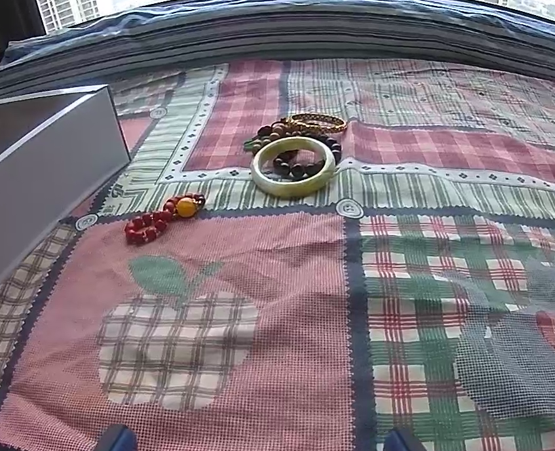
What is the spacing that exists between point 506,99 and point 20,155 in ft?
2.10

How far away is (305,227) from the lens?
324 mm

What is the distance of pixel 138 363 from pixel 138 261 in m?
0.10

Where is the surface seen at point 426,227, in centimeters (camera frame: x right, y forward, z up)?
(12.3, 31.8, 0.3)

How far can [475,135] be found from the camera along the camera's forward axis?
1.442 feet

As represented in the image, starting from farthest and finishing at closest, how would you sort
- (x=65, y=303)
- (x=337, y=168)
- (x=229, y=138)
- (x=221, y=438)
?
1. (x=229, y=138)
2. (x=337, y=168)
3. (x=65, y=303)
4. (x=221, y=438)

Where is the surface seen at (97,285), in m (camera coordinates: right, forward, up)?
(-0.143, 0.295, -0.043)

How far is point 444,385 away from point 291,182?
21.4 cm

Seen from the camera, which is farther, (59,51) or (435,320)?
(59,51)

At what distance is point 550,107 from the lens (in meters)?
0.54

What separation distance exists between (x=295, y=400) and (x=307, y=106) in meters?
0.40

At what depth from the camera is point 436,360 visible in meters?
0.22

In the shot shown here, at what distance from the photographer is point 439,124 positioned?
461 millimetres

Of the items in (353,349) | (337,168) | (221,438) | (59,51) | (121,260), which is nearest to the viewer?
(221,438)

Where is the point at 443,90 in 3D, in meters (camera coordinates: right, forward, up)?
(0.248, 0.553, 0.216)

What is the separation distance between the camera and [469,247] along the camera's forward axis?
29.8 cm

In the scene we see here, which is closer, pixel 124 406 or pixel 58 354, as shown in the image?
pixel 124 406

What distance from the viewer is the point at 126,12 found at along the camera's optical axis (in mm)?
671

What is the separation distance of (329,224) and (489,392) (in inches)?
6.99

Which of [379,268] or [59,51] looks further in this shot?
[59,51]

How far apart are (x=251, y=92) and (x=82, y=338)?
0.42 m

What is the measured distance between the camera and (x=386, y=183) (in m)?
0.37

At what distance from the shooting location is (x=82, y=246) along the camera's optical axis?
333 mm
